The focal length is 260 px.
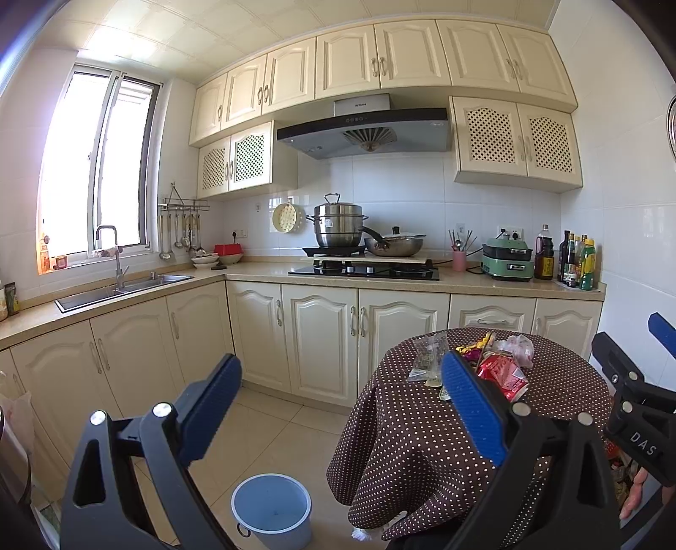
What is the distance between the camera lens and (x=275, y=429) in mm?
1230

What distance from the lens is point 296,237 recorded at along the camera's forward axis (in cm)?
195.2

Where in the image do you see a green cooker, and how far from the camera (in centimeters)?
(507,262), 101.4 centimeters

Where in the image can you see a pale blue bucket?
(271, 508)

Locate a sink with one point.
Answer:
(127,288)

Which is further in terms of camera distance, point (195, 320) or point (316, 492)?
point (195, 320)

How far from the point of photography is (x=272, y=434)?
118.8 centimetres

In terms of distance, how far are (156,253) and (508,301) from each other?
2166mm

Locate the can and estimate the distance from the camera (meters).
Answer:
(505, 377), 0.365 meters

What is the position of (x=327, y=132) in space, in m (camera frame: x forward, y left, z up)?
(1.242, 0.067, 0.807)

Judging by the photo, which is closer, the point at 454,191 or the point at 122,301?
the point at 122,301

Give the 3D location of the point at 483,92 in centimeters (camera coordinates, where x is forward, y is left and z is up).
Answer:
(93.3, -74.9, 99.1)

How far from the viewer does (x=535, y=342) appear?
1.903 ft

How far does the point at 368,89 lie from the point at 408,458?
1.560 meters

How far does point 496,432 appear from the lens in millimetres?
70

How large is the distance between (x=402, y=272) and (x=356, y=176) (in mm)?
816

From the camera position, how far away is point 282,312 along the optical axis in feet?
4.478

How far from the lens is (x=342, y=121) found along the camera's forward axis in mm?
1157

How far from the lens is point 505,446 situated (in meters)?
0.063

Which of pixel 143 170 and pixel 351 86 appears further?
pixel 143 170

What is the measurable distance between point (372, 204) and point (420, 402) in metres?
1.472
